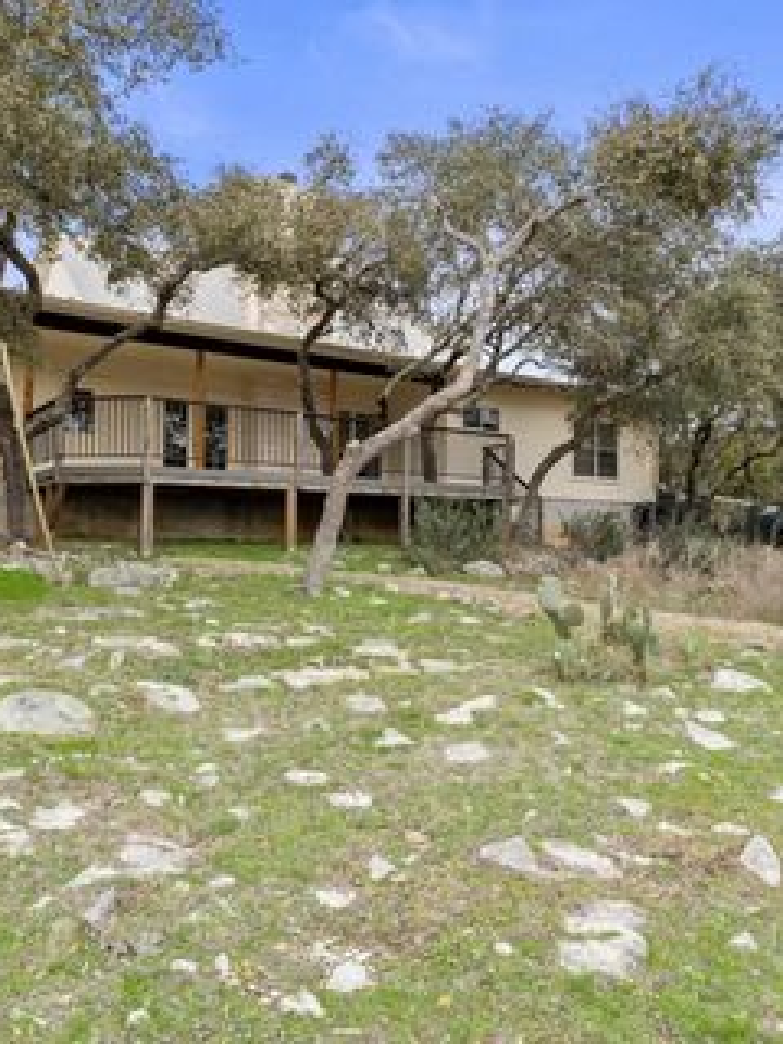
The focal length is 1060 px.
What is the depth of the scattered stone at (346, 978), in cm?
310.0
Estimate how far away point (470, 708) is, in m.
5.688
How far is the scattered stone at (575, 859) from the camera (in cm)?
391.0
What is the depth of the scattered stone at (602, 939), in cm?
335.0
